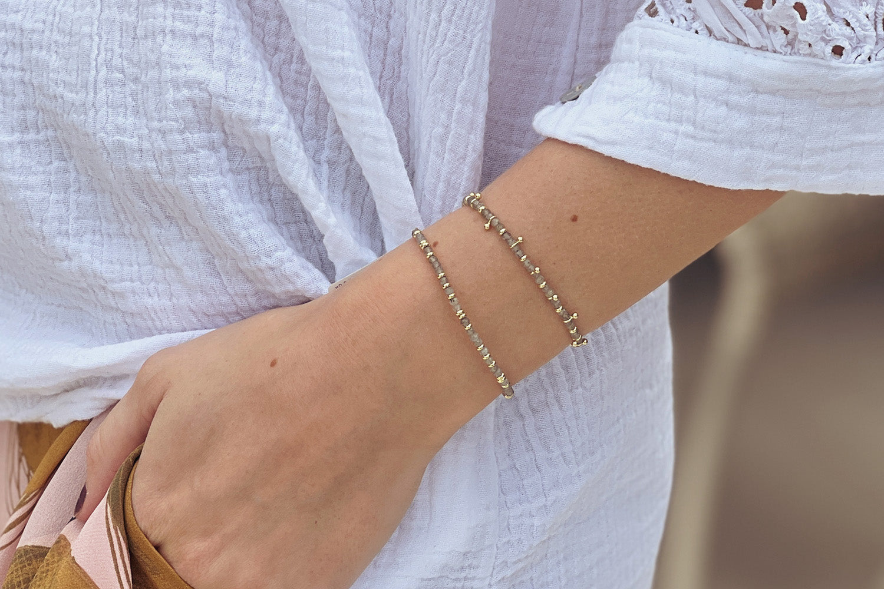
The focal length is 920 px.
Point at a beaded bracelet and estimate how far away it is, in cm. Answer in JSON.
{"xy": [462, 315], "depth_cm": 26.6}
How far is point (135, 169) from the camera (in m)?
0.292
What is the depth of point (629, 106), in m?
0.251
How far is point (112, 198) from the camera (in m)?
0.307
